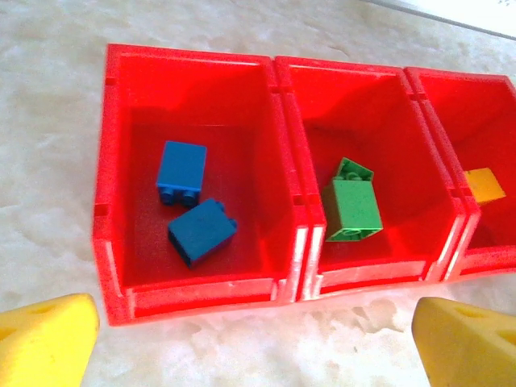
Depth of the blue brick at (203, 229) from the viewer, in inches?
8.8 in
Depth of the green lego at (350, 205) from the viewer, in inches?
9.0 in
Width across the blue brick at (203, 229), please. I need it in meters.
0.041 m
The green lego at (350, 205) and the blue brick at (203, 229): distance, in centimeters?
10.6 cm
